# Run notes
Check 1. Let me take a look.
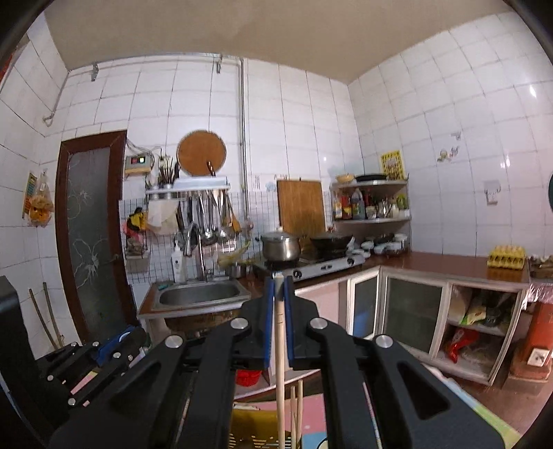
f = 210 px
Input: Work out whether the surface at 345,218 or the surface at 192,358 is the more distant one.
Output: surface at 345,218
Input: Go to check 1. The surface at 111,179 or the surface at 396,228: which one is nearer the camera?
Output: surface at 111,179
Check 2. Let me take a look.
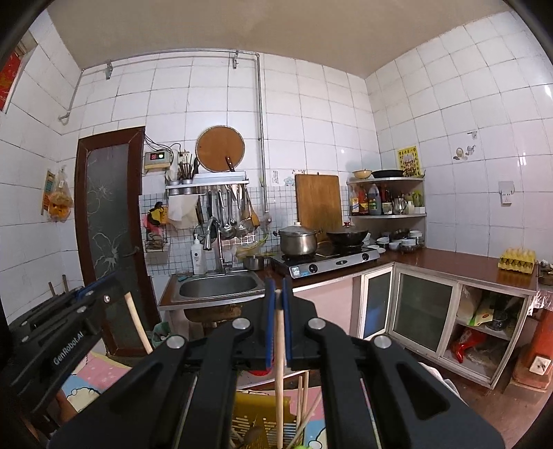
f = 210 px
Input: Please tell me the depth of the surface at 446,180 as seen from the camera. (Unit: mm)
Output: 1354
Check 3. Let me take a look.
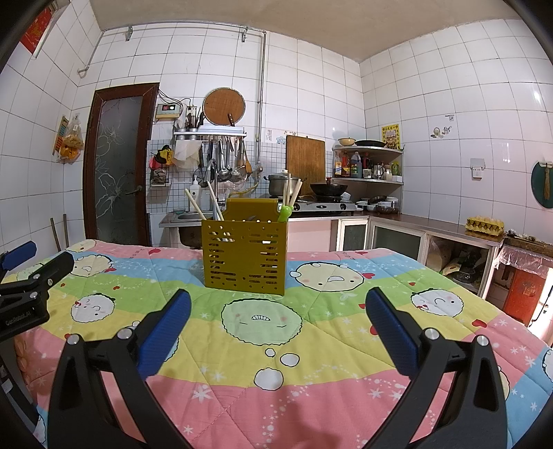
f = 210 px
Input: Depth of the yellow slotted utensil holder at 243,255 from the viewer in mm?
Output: 364
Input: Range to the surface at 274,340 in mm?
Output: 240
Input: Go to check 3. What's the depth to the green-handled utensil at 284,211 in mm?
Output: 345
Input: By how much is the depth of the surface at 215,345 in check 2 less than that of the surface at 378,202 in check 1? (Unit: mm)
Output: 1657
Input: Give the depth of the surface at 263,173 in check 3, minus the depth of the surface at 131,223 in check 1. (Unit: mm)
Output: 751
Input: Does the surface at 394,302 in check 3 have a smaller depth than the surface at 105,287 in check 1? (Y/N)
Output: Y
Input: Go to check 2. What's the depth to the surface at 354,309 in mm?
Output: 1331
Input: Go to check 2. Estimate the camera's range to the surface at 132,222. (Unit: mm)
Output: 1297
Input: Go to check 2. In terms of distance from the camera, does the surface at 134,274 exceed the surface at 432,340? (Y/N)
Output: Y
